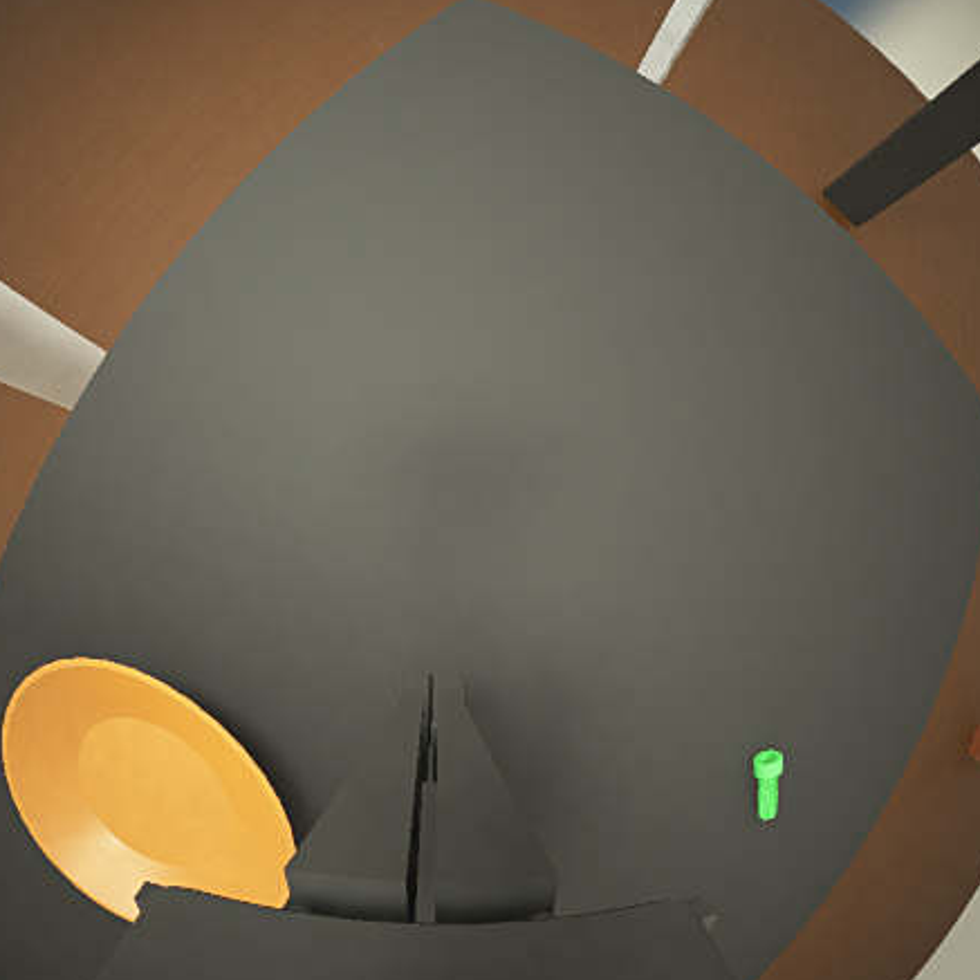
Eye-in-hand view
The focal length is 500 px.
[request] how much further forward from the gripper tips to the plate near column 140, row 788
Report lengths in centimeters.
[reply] 0.8 centimeters.
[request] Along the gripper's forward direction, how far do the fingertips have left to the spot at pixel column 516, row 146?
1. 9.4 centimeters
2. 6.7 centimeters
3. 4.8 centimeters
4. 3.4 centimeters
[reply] 2
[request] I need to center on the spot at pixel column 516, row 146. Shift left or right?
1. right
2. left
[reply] 1
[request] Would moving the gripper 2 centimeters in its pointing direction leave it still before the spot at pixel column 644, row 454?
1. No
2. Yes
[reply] 2
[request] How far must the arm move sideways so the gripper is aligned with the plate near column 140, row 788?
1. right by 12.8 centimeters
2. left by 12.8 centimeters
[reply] 2
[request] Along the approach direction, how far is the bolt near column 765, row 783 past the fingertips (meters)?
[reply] 0.025 meters.
